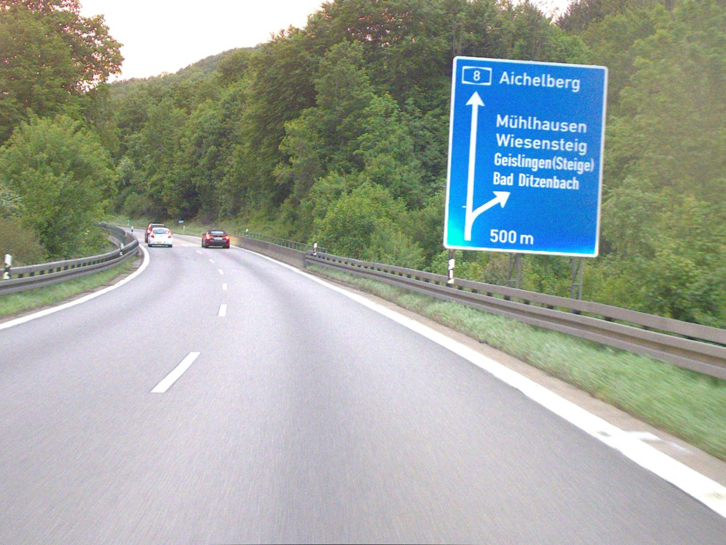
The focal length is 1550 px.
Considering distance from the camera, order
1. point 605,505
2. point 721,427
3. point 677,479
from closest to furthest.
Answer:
point 605,505
point 677,479
point 721,427

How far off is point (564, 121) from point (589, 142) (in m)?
0.94

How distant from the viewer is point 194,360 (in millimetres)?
20690

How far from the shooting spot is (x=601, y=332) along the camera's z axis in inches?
836

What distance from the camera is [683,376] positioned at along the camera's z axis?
1570cm

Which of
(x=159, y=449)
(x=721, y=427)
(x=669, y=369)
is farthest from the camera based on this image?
(x=669, y=369)

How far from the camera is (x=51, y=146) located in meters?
68.5

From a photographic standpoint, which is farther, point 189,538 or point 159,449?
point 159,449

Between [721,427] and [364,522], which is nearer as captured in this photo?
[364,522]

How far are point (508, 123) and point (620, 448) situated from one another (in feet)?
109

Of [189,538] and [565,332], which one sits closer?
[189,538]

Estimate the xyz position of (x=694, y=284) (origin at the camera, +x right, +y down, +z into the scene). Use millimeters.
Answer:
(8904, 322, 41913)

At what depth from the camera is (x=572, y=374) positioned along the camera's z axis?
19.2 m

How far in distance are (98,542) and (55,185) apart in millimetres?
52087

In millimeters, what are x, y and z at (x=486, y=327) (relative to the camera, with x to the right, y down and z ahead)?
(2212, 982, 28012)

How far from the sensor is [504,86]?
45.0 metres

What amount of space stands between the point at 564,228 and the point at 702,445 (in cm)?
3269

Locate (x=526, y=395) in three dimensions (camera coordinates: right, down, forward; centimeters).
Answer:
(174, 130, 1658)

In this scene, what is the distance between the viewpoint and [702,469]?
11153mm

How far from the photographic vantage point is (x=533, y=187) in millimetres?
45043

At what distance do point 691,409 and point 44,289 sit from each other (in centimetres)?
2813

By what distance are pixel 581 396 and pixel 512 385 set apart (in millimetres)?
1295

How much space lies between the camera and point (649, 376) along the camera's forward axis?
16.0m
